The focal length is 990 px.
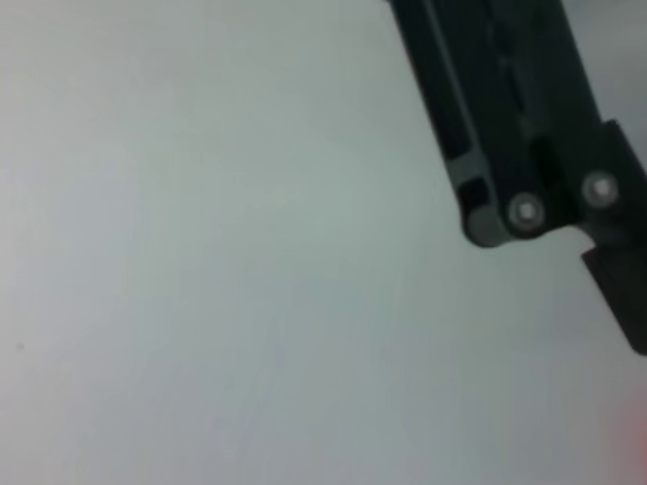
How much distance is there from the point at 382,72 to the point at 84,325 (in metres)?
0.101

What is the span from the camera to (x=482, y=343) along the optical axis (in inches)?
8.92

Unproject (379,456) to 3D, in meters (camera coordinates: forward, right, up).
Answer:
(0.217, 0.012, -0.047)

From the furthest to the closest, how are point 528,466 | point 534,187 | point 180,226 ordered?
point 180,226 → point 528,466 → point 534,187

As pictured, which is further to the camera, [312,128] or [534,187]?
[312,128]

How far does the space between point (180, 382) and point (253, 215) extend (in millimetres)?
46

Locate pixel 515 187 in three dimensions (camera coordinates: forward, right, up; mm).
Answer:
(129, 25, 7)

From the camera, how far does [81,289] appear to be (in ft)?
0.793

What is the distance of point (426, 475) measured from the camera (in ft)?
0.702

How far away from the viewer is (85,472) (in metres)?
0.221

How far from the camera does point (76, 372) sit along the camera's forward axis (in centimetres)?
23.2

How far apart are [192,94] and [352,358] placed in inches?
3.43

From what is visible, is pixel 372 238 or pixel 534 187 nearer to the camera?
pixel 534 187

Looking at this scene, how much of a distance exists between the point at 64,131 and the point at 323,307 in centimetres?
8.7

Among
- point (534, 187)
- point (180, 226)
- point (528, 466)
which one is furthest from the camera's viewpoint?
point (180, 226)

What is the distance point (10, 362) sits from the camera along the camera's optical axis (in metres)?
0.234

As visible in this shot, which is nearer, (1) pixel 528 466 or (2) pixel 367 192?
(1) pixel 528 466

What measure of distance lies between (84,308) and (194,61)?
7.6 centimetres

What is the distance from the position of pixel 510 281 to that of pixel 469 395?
1.18 inches

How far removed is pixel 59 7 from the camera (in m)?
0.284

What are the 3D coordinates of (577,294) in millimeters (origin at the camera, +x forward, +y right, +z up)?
(230, 59, -12)

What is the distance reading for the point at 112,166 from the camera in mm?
257

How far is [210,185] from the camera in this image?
0.827 feet
